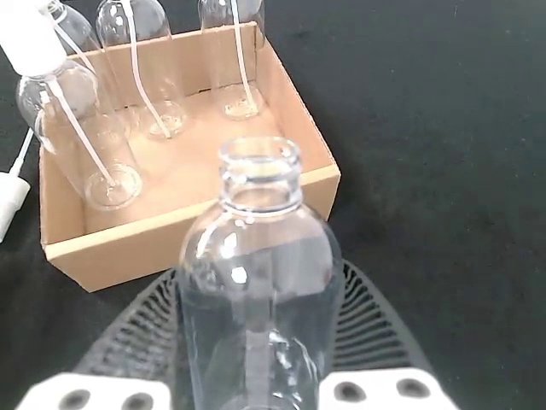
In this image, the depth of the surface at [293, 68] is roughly 310 mm.
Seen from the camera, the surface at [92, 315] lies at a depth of 216 mm.
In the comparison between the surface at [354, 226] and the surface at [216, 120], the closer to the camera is the surface at [354, 226].
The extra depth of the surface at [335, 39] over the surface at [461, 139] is 52 mm.
